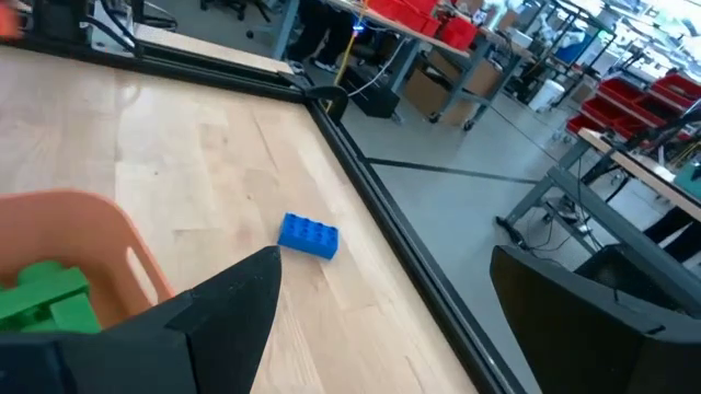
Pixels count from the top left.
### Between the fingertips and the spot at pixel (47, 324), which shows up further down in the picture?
the spot at pixel (47, 324)

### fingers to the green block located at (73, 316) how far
approx. 8.6 inches

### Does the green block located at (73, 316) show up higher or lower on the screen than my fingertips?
lower

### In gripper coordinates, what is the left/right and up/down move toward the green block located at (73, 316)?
left by 7.2 inches, down by 3.5 inches

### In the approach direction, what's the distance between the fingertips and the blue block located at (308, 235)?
approx. 9.6 inches

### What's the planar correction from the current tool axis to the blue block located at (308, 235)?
left by 2.3 inches, down by 4.5 inches

